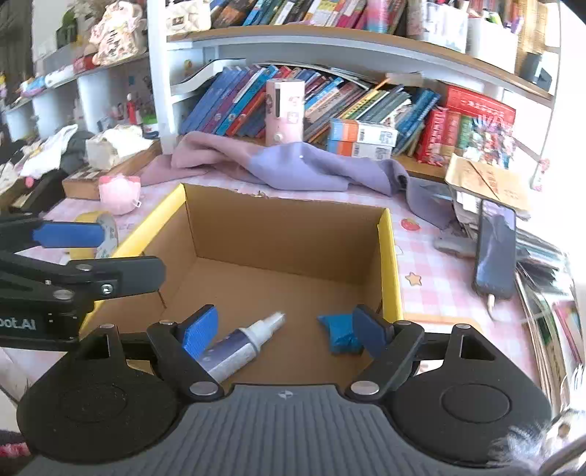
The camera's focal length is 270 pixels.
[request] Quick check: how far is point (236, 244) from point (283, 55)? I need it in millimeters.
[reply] 613 mm
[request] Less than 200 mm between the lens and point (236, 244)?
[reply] no
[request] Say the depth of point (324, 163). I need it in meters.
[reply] 0.518 m
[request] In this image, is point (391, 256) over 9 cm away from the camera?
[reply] yes
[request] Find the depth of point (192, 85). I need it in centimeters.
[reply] 56.6 cm
